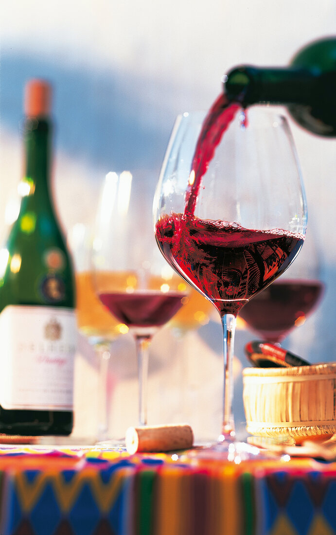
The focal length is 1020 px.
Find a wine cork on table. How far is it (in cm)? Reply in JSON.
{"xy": [159, 438], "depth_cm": 67.9}
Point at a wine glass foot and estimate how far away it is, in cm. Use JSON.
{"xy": [226, 451], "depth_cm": 64.1}
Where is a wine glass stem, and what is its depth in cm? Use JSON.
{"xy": [228, 376], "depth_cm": 68.8}
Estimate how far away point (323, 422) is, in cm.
71.1
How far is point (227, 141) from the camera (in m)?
0.726
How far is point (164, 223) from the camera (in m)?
0.738
